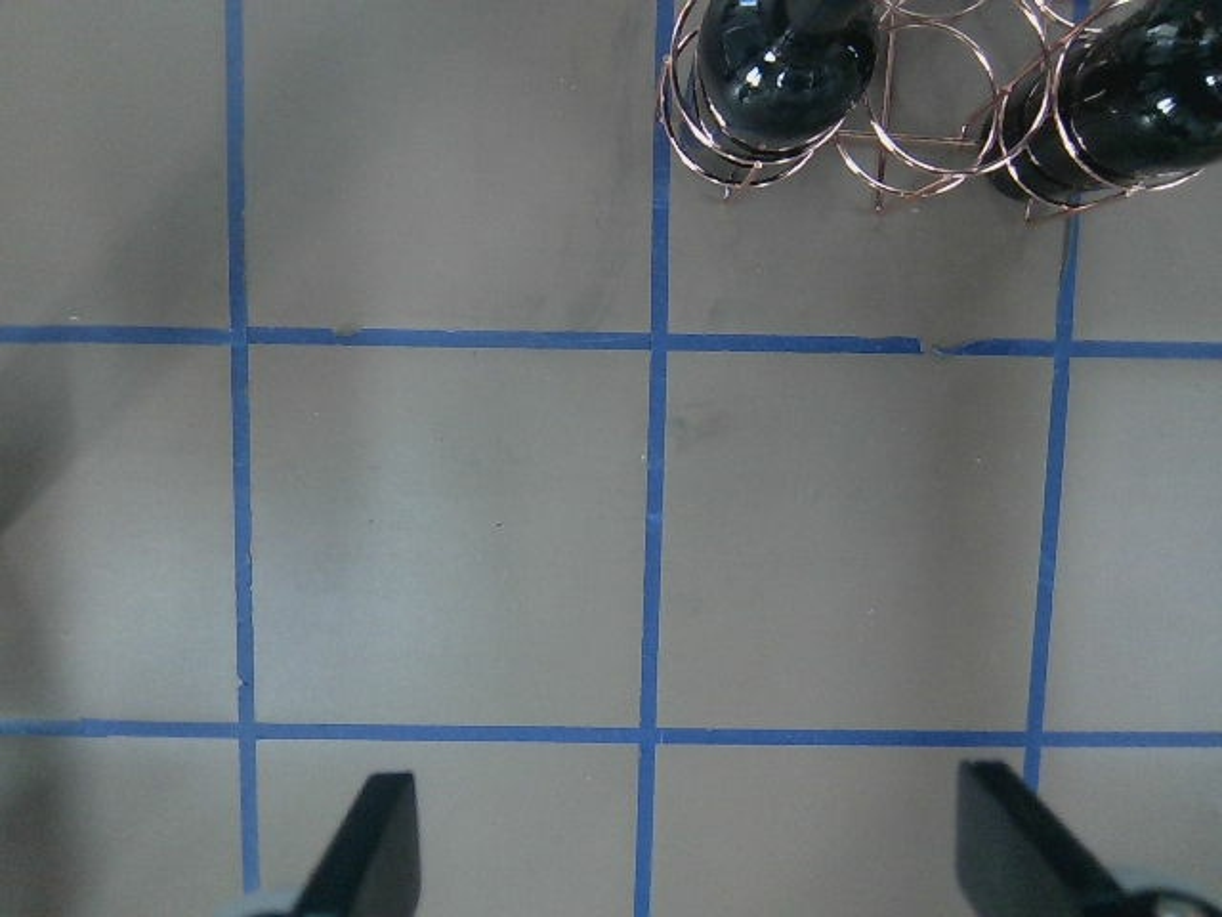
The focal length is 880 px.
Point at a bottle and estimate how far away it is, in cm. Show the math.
Position in the image: (783, 65)
Opposite edges: (699, 75), (869, 75)
Size in the image = 869 - 699 = 170 px
Physical size ≈ 6.7 cm
Distance = focal length * physical size / size in the image = 880 * 6.7 / 170 = 34.7 cm
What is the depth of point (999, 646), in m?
0.538
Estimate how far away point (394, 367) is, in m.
0.516
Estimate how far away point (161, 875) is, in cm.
54.7
